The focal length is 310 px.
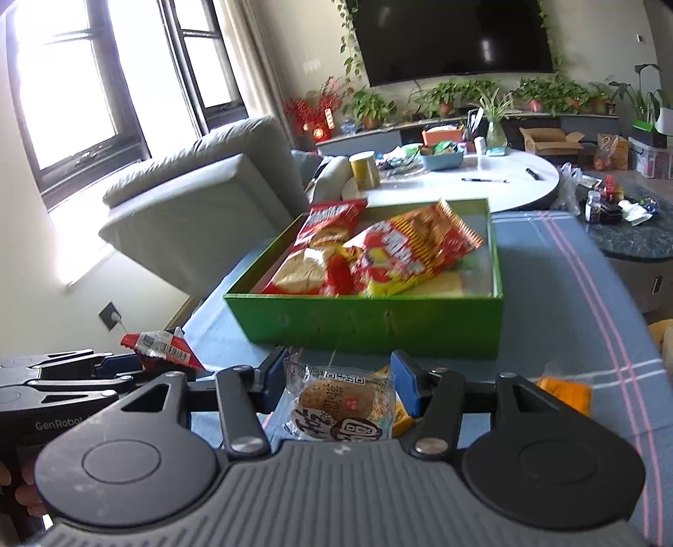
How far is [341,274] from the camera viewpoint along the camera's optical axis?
1.078 feet

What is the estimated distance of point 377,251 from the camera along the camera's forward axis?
0.321m

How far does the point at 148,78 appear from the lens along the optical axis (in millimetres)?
1234

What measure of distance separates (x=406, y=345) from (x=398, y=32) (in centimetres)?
250.9

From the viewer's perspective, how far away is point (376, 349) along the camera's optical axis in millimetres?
283

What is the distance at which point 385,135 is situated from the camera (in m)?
2.185

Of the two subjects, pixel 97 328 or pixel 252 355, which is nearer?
pixel 252 355

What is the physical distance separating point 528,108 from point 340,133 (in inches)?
61.50

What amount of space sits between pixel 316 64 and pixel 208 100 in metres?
0.951

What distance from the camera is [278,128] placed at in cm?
64.1

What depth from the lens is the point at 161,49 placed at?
127.7 centimetres

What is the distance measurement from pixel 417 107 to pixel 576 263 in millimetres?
2316

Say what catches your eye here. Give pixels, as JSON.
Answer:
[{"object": "clear-wrapped round cake", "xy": [339, 400]}, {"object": "orange packet", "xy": [564, 396]}]

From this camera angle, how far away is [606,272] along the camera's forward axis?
271 mm

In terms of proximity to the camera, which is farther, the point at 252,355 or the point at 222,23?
the point at 222,23

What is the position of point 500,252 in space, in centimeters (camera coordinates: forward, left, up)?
(36.7, -20.8, 3.6)

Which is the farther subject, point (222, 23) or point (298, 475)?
point (222, 23)

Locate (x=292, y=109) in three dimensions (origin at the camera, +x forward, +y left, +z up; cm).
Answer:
(223.5, 38.2, 137.7)
